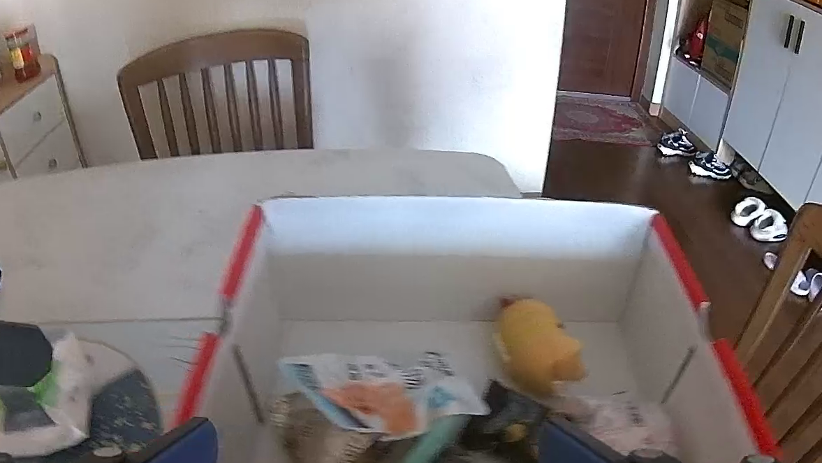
the yellow toy at 540,355, width
Measure in cm. -> 4.5 centimeters
Out of the yellow toy at 540,355 and the box at 727,17, which is closer in? -> the yellow toy
